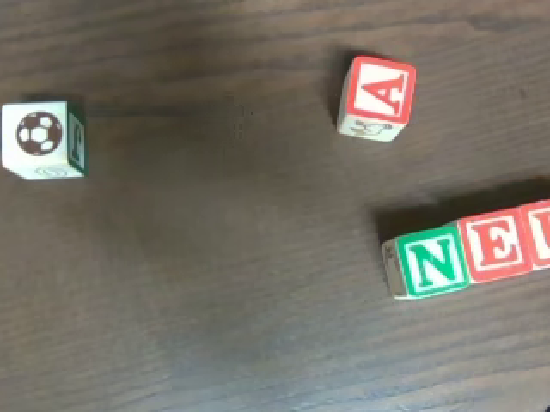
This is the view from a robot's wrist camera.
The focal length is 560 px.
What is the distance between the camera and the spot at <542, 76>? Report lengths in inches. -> approximately 12.0 inches
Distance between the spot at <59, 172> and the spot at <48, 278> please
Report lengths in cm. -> approximately 5.4 centimeters
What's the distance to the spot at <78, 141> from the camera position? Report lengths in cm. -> approximately 27.1 centimeters
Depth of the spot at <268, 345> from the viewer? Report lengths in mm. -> approximately 272 millimeters
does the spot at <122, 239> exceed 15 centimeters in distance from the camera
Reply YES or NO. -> YES
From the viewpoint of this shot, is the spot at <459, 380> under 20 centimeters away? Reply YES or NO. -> NO
